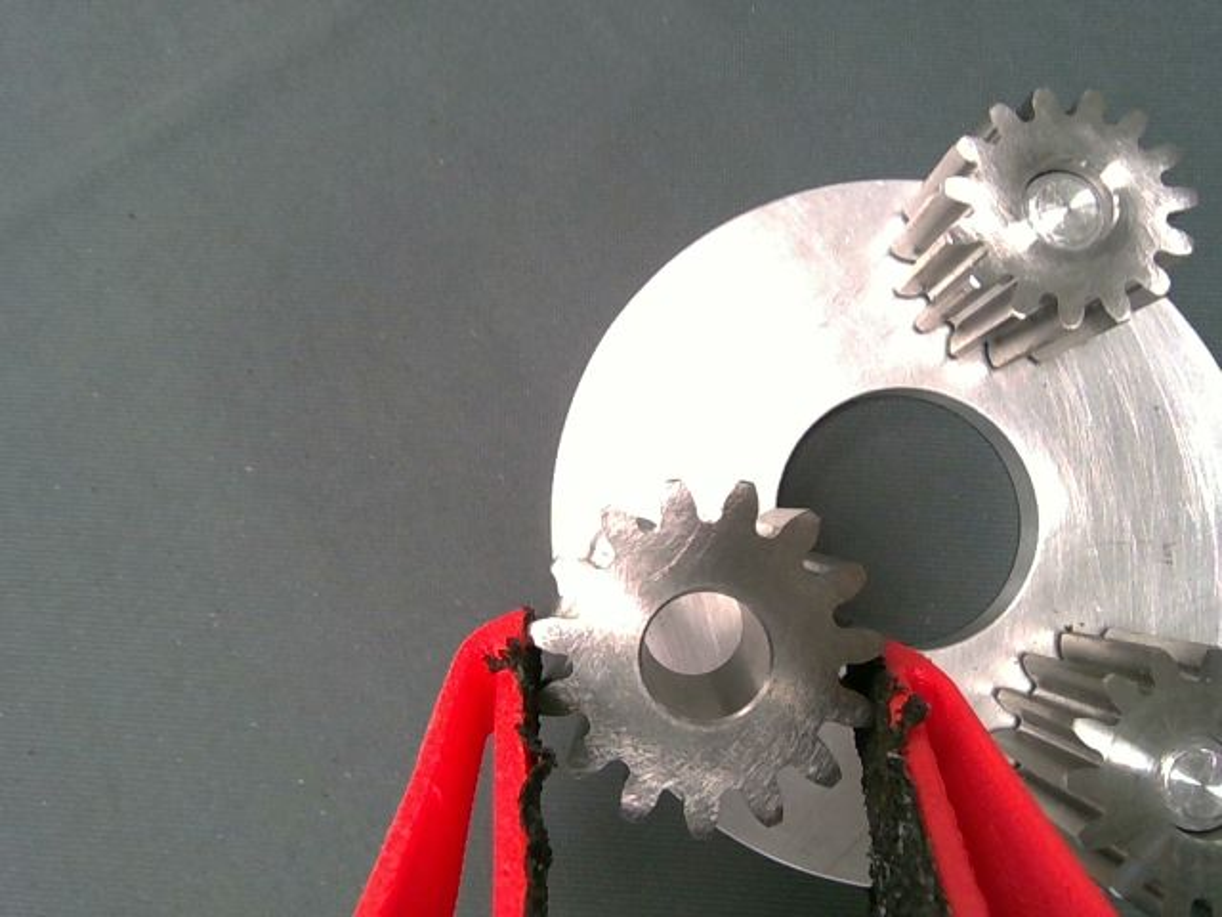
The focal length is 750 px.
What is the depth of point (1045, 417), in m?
0.143
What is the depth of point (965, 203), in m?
0.122
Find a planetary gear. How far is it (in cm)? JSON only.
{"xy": [1037, 237], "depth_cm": 12.1}
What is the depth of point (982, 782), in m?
0.071
